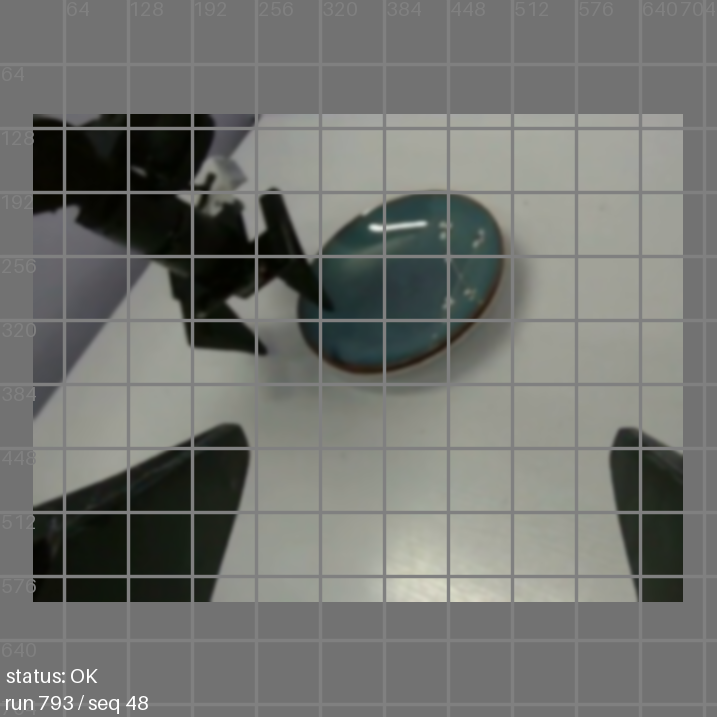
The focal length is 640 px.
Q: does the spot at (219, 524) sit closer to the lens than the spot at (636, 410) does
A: Yes
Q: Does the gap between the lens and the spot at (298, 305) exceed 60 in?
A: No
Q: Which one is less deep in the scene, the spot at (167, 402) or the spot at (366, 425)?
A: The spot at (366, 425)
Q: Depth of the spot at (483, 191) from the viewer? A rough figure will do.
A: 27 in
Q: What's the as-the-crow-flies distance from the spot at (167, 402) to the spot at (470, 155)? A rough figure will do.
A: 17 in
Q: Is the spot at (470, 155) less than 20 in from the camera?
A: No
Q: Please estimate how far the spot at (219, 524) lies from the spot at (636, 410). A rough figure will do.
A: 16 in
